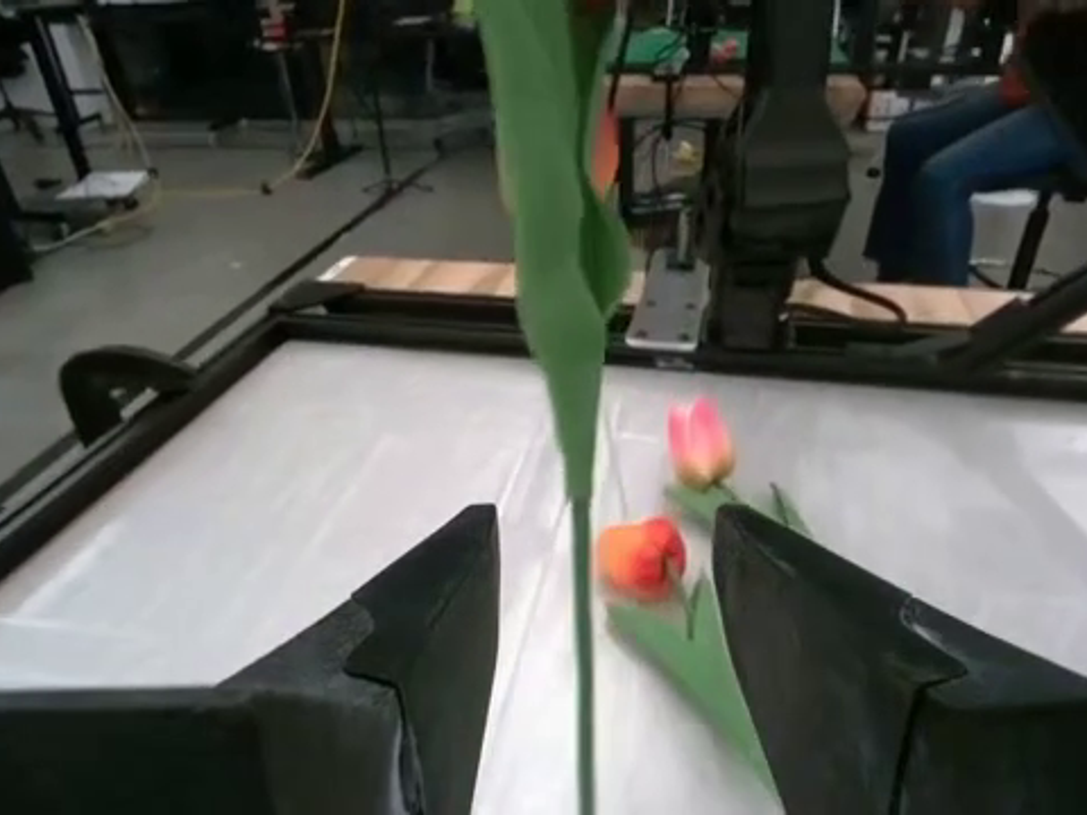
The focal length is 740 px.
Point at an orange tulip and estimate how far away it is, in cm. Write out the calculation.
Pixel: (639, 546)
Edge pixels: (601, 570), (685, 552)
Size in pixels = √((685 − 601)² + (570 − 552)²) = 86 px
True size ≈ 4.0 cm
Depth = focal length × true size / size in pixels = 740 × 4.0 / 86 = 34.4 cm
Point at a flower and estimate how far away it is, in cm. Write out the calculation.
Pixel: (700, 442)
Edge pixels: (688, 405), (711, 483)
Size in pixels = √((711 − 688)² + (483 − 405)²) = 81 px
True size ≈ 4.6 cm
Depth = focal length × true size / size in pixels = 740 × 4.6 / 81 = 42.0 cm
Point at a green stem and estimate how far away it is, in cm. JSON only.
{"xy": [589, 761], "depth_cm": 26.6}
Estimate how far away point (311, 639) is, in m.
0.067
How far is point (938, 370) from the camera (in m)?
0.479
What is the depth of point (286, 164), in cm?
436.2
